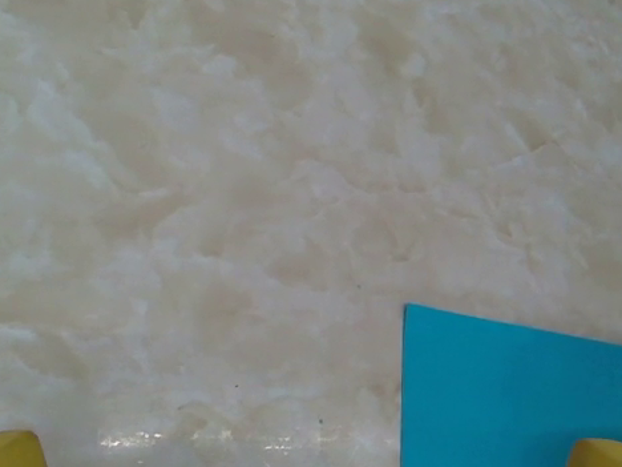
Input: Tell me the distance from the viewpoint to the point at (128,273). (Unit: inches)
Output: 9.2 inches
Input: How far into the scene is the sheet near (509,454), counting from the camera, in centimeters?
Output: 28.9 centimeters
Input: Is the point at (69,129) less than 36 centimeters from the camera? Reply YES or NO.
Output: YES
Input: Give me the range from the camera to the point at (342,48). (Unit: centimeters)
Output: 33.3 centimeters
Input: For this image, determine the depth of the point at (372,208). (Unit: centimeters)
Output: 30.3 centimeters
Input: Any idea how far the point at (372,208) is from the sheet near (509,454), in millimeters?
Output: 160 millimeters
